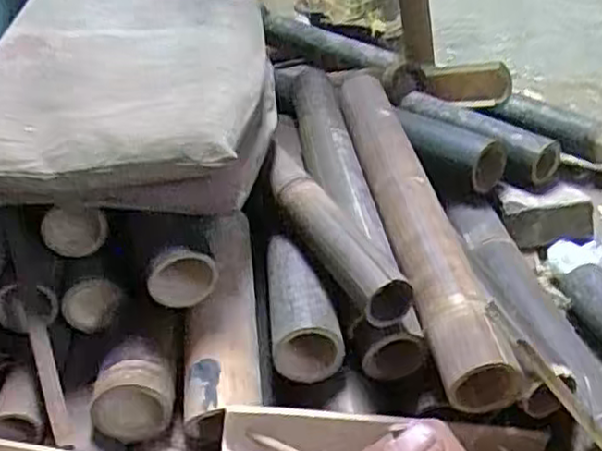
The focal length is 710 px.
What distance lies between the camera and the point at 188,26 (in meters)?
0.78

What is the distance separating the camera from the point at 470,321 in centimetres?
62.3

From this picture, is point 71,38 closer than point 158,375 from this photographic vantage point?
No

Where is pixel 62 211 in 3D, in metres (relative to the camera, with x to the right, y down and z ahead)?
(-0.237, -0.014, 0.712)

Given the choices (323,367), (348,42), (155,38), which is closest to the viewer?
(323,367)

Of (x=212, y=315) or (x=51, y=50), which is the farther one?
(x=51, y=50)

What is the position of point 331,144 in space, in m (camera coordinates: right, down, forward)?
(0.039, -0.103, 0.897)

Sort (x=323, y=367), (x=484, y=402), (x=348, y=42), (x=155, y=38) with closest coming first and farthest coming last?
(x=484, y=402)
(x=323, y=367)
(x=155, y=38)
(x=348, y=42)

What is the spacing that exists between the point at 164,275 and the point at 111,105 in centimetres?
17.5

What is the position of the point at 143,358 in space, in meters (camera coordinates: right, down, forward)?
(-0.142, 0.120, 0.645)

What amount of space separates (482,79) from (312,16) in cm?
47.0

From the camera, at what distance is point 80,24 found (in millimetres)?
796

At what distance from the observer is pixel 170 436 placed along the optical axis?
0.65 meters

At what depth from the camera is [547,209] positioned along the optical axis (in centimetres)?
90.5

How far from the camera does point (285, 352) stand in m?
0.67

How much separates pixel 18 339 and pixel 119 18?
15.54 inches

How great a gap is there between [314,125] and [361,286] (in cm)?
30.7

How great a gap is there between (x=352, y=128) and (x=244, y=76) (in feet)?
0.69

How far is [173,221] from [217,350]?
0.14m

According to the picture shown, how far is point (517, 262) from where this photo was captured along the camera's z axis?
32.04 inches

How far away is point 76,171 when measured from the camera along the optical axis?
25.22 inches

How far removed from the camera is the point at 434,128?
924mm

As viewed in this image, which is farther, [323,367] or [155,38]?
[155,38]
